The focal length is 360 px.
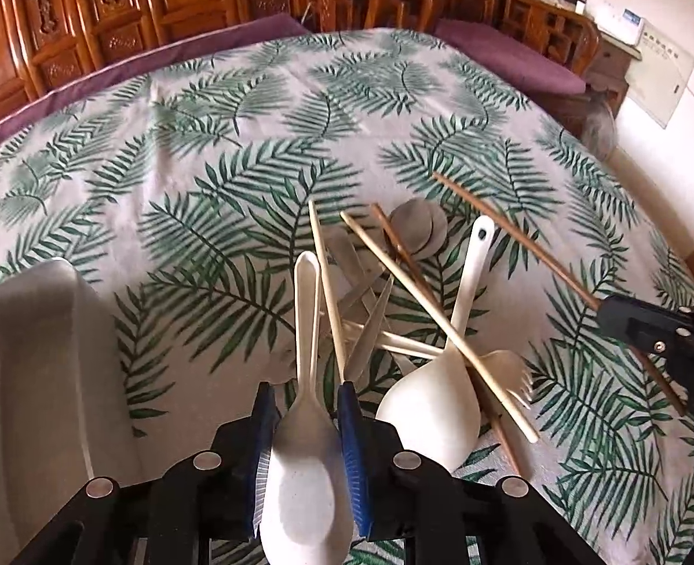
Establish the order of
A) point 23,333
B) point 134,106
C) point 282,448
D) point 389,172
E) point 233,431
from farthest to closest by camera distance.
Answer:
point 134,106
point 389,172
point 23,333
point 282,448
point 233,431

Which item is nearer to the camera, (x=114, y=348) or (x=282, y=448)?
(x=282, y=448)

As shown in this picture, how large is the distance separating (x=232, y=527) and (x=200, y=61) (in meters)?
0.57

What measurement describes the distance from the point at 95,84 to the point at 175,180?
0.80 m

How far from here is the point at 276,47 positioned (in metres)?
0.46

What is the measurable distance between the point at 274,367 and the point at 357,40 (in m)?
0.54

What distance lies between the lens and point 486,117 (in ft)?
1.22

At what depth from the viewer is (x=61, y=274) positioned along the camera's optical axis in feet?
0.52

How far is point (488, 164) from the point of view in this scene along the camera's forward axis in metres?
0.31

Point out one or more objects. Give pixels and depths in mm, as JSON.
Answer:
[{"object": "white spoon", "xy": [305, 467], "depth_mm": 99}, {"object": "palm-leaf tablecloth", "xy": [221, 154], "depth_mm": 296}, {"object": "grey tray", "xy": [18, 374], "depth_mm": 163}]

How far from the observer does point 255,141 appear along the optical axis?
307 millimetres

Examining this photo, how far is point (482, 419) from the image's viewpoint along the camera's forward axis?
18.1 cm

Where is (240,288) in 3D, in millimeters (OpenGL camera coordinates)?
(-67, -3, -218)

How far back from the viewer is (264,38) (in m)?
0.77

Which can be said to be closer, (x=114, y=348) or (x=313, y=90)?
(x=114, y=348)

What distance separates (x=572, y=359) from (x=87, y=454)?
28.1cm

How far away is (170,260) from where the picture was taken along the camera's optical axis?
227mm

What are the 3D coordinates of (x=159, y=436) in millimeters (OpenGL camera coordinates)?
(-101, -84, -162)
